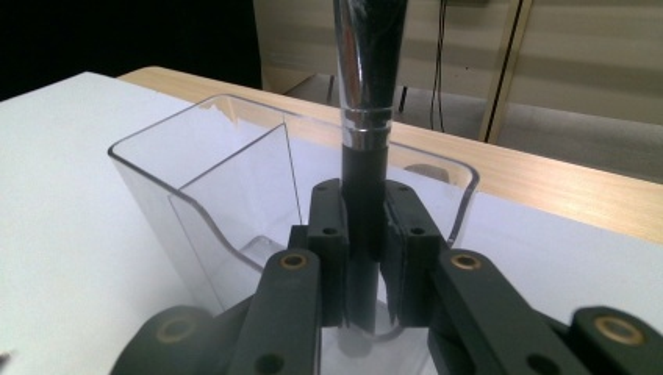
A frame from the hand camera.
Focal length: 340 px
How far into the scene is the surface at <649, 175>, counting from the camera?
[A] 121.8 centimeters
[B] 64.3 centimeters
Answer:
A
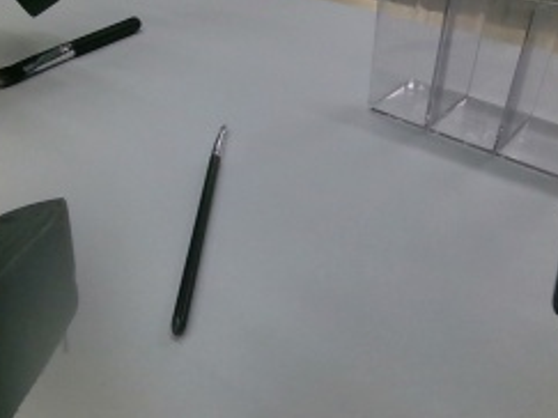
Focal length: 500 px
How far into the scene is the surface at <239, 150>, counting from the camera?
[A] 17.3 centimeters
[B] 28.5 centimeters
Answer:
B
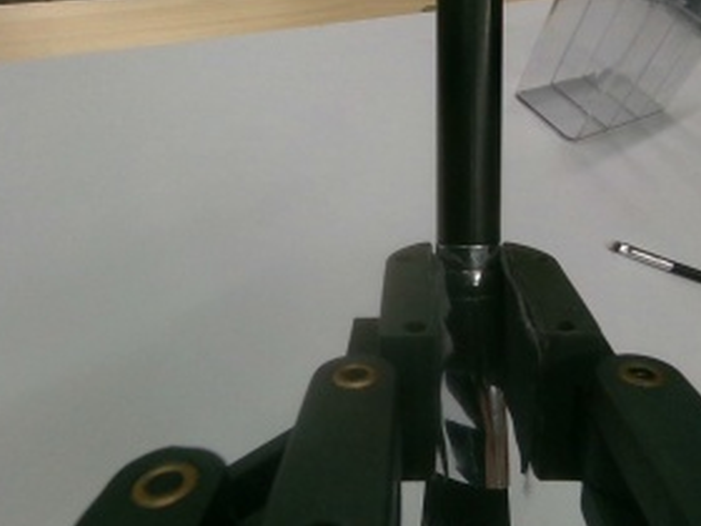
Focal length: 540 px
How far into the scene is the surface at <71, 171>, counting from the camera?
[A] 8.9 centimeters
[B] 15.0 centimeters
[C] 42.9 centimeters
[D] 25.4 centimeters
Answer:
D
